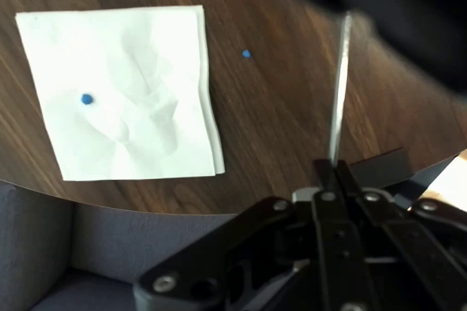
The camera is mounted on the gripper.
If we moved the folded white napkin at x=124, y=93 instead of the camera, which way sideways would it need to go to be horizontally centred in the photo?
right
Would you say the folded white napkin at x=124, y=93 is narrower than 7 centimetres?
no
